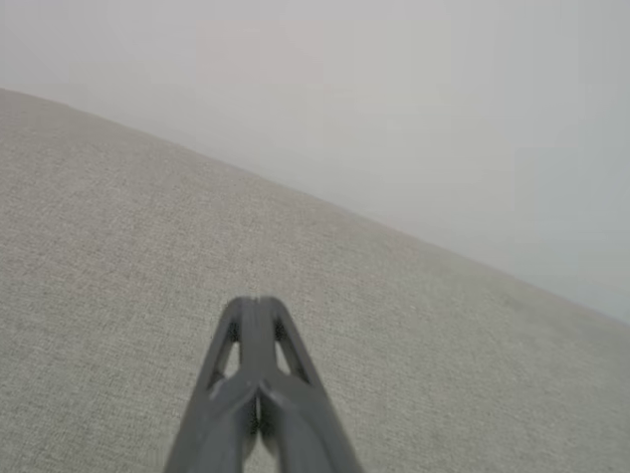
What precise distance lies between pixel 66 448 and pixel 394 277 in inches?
10.56

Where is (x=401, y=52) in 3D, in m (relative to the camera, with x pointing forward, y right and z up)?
(0.592, 0.100, 0.218)

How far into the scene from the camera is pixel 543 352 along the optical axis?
39.2 centimetres

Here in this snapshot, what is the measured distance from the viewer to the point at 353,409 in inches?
10.28

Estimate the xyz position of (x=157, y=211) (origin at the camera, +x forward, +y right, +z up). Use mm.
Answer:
(344, -113, 19)

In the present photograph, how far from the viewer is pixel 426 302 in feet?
1.250

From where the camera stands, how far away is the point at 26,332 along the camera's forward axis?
0.219 meters

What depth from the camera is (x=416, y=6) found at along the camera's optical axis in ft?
1.864

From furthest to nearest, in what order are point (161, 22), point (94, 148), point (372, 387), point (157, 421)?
point (161, 22)
point (94, 148)
point (372, 387)
point (157, 421)

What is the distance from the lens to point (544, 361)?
379 millimetres

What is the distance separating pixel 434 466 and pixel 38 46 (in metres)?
0.610

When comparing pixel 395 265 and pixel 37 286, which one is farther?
pixel 395 265

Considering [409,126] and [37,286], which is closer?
[37,286]

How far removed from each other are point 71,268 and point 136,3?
41.2cm

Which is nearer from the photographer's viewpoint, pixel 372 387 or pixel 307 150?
pixel 372 387

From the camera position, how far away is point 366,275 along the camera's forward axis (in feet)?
1.241

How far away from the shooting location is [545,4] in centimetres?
57.5

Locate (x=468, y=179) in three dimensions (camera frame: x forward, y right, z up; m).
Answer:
(0.678, 0.200, 0.076)

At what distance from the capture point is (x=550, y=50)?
0.601 metres

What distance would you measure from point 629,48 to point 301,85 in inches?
15.04

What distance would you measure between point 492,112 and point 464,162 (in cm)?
7.0

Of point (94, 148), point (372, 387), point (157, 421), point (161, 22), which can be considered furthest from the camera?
point (161, 22)

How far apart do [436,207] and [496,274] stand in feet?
0.661
